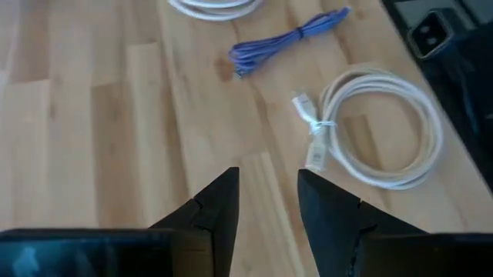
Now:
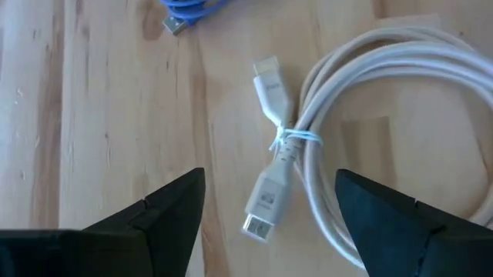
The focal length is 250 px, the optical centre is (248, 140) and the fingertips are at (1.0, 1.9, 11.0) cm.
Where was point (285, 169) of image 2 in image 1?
[323, 140]
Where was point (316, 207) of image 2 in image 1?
[343, 158]
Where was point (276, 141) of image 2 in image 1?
[314, 128]
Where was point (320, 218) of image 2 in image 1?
[348, 164]
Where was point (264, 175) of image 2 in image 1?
[313, 145]
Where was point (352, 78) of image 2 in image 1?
[346, 93]
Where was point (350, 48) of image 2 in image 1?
[340, 79]
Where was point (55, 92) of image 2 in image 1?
[171, 116]
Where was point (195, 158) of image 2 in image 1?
[267, 145]
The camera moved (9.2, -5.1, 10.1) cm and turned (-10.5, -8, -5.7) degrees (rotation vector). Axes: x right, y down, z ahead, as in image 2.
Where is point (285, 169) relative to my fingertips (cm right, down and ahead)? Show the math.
In image 1: (323, 140)
Lens distortion: small
With the camera's turn undone = (323, 140) rotated by (10.5, 8, 5.7) degrees = (366, 102)
Parallax in x = 366 - 285 = 81 px
Pixels from centre = 366 - 248 = 118 px
Depth = (focal length * move right - pixels from centre * move ahead) / parallax = (250 * 9.2 - 118 * 10.1) / 81 = (2300 - 1191.8) / 81 = 1108.2 / 81 = 13.7 cm
Right of the camera = (x - centre x) * depth / focal length = (285 - 248) * 13.7 / 250 = 2.0 cm
Down from the camera = (y - centre y) * depth / focal length = (169 - 140) * 13.7 / 250 = 1.6 cm
Offset = (right, down, depth) - fingertips = (2.0, 1.6, 13.7) - (1.0, 1.9, 11.0) = (1.0, -0.3, 2.7) cm
Between the fingers? no
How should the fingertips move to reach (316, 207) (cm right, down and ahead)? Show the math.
In image 1: (343, 158)
Lens distortion: small
With the camera's turn undone = (343, 158) rotated by (10.5, 8, 5.7) degrees = (385, 124)
Parallax in y = 124 - 207 = -83 px
Pixels from centre = 124 - 140 = -16 px
Depth = (focal length * move down - pixels from centre * move ahead) / parallax = (250 * (-5.1) - (-16) * 10.1) / (-83) = (-1275 - (-161.6)) / (-83) = -1113.4 / (-83) = 13.4 cm
Right of the camera = (x - centre x) * depth / focal length = (316 - 248) * 13.4 / 250 = 3.6 cm
Down from the camera = (y - centre y) * depth / focal length = (207 - 140) * 13.4 / 250 = 3.6 cm
Offset = (right, down, depth) - fingertips = (3.6, 3.6, 13.4) - (1.0, 1.9, 11.0) = (2.6, 1.7, 2.4) cm
Between the fingers? no
